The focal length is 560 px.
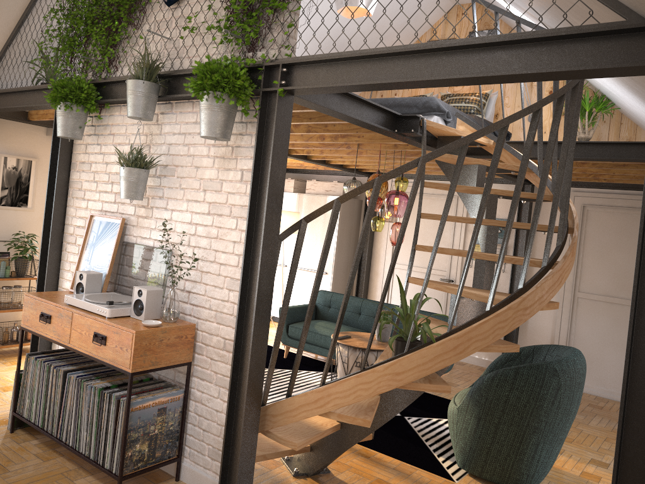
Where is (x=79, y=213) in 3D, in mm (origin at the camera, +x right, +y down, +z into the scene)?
(-1874, -33, 4297)

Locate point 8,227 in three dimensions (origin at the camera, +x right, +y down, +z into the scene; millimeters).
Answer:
(-3371, 102, 5991)

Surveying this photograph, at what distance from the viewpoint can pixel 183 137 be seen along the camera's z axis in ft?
11.9

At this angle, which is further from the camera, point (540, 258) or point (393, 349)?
point (540, 258)

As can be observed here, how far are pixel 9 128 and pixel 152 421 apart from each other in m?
4.14

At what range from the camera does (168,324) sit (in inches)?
130

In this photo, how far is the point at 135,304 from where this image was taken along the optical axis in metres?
3.38

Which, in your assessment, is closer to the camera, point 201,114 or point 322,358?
point 201,114

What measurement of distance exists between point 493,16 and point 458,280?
350 cm

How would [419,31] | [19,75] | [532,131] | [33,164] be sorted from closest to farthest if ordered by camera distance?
[532,131]
[19,75]
[33,164]
[419,31]

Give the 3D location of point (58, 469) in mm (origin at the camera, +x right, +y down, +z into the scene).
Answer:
(-1600, 1522, 3387)

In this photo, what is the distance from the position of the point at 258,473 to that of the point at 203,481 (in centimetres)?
44

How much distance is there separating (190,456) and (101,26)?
3050 millimetres

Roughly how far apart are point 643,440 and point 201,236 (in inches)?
98.2

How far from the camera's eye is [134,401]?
311 cm

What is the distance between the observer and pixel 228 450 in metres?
3.13

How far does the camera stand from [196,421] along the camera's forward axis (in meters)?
3.38

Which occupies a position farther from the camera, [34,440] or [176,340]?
[34,440]

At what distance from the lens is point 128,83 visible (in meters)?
3.54

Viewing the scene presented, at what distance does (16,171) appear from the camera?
5987 mm

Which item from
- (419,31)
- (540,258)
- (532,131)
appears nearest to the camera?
(532,131)

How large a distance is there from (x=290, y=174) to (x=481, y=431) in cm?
611

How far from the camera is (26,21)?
16.6 ft
